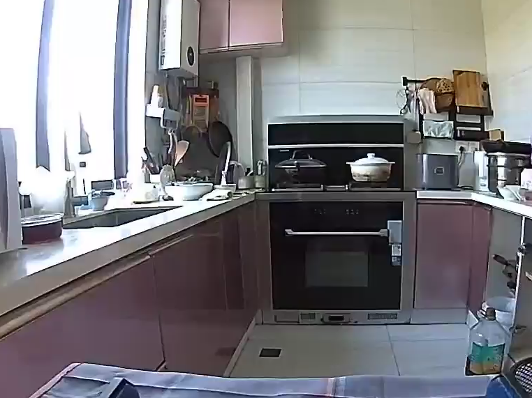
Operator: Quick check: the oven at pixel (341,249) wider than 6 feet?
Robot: no
